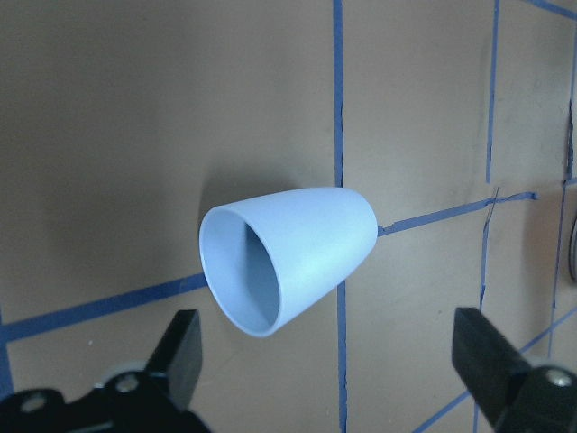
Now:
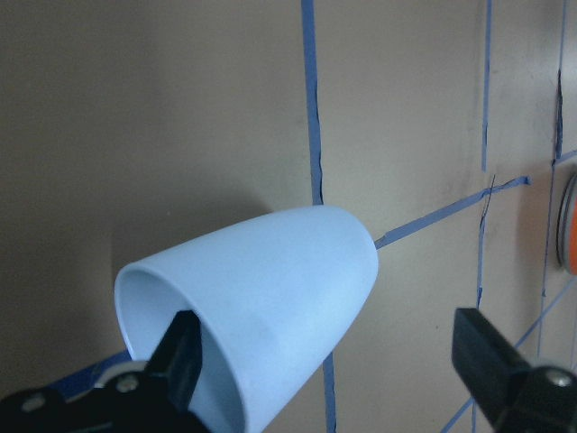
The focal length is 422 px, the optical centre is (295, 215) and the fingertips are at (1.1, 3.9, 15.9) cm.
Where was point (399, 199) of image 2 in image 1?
[407, 197]
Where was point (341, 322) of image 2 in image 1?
[344, 262]
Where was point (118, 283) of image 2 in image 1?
[205, 220]
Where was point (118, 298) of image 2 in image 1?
[202, 231]
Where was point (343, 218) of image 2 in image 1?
[356, 198]
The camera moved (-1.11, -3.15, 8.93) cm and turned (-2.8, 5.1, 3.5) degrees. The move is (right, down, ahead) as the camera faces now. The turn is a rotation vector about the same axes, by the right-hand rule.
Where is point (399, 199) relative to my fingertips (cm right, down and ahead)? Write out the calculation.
In image 1: (407, 197)
Lens distortion: small
Corrected for the turn = (407, 197) rotated by (2.8, -5.1, -3.5) degrees = (366, 171)
Disparity in x = 366 − 399 = -33 px
Pixels from centre = 366 − 295 = 71 px
Depth = (focal length × move right − pixels from centre × move ahead) ÷ disparity = (422 × (-1.11) − 71 × 8.93) ÷ (-33) = (-468.42 − 634.03) ÷ (-33) = -1102.45 ÷ (-33) = 33.4 cm
Right of the camera = (x − centre x) × depth ÷ focal length = (399 − 295) × 33.4 ÷ 422 = 8.2 cm
Down from the camera = (y − centre y) × depth ÷ focal length = (199 − 215) × 33.4 ÷ 422 = -1.3 cm
Offset = (right, down, depth) − fingertips = (8.2, -1.3, 33.4) − (1.1, 3.9, 15.9) = (7.1, -5.2, 17.5) cm
Between the fingers? no
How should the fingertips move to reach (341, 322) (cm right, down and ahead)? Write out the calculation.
In image 1: (344, 262)
Lens distortion: small
Corrected for the turn = (344, 262) rotated by (2.8, -5.1, -3.5) degrees = (308, 239)
Disparity in y = 239 − 322 = -83 px
Pixels from centre = 239 − 215 = 24 px
Depth = (focal length × move down − pixels from centre × move ahead) ÷ disparity = (422 × (-3.15) − 24 × 8.93) ÷ (-83) = (-1329.3 − 214.32) ÷ (-83) = -1543.62 ÷ (-83) = 18.6 cm
Right of the camera = (x − centre x) × depth ÷ focal length = (341 − 295) × 18.6 ÷ 422 = 2.0 cm
Down from the camera = (y − centre y) × depth ÷ focal length = (322 − 215) × 18.6 ÷ 422 = 4.7 cm
Offset = (right, down, depth) − fingertips = (2.0, 4.7, 18.6) − (1.1, 3.9, 15.9) = (0.9, 0.8, 2.7) cm
Between the fingers? no
